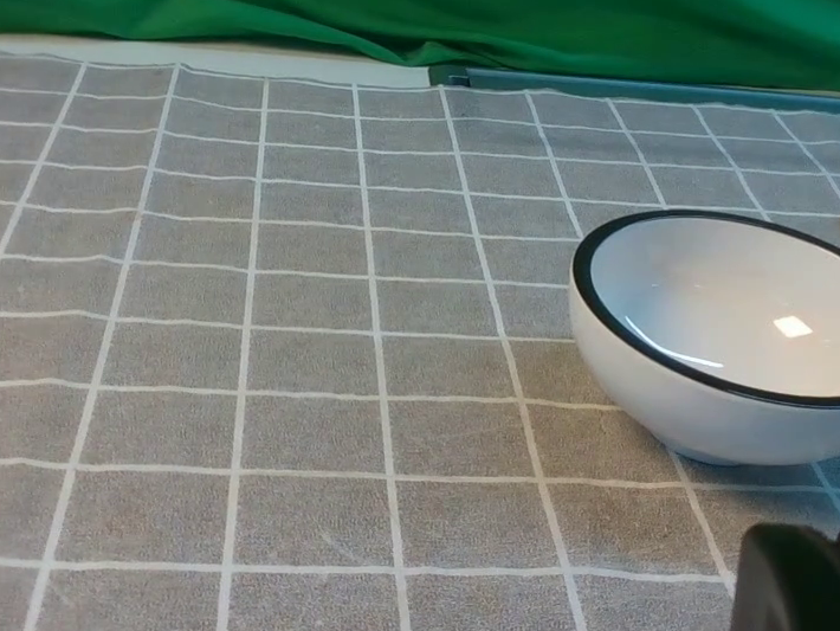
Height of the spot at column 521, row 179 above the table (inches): 0.0
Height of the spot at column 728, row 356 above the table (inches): 0.9
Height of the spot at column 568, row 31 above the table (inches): 0.9
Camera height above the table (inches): 8.8
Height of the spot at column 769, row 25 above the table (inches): 1.5
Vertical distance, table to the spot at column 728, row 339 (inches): 1.0
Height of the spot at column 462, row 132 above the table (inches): 0.0
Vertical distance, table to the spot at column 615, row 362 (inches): 1.7
